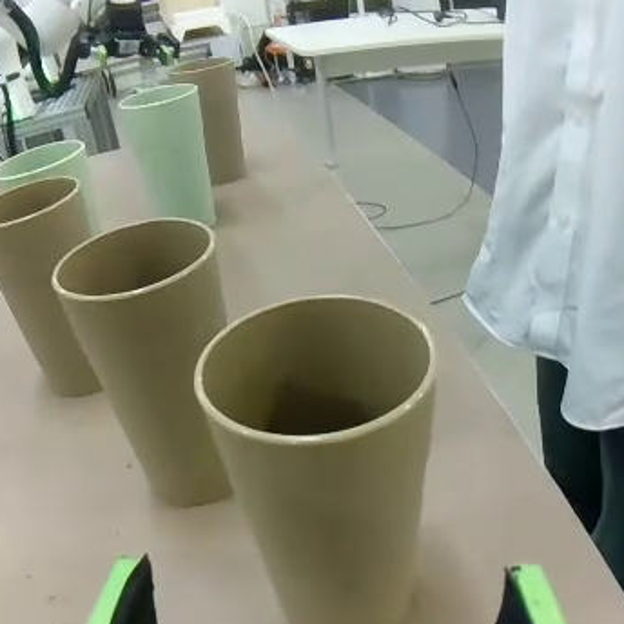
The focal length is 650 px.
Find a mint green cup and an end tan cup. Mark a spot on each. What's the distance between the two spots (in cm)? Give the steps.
Mint green cup: at (162, 124), depth ≈ 64.0 cm
End tan cup: at (314, 390), depth ≈ 28.6 cm
Gap across the image ≈ 30.2 cm
Depth gap = 64.0 - 28.6 = 35.4 cm
Total distance = √(gap across the image² + depth gap²) = √(30.2² + 35.4²) = 46.5 cm
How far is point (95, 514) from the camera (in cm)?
40.4
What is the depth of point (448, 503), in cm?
36.9
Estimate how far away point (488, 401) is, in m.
0.434
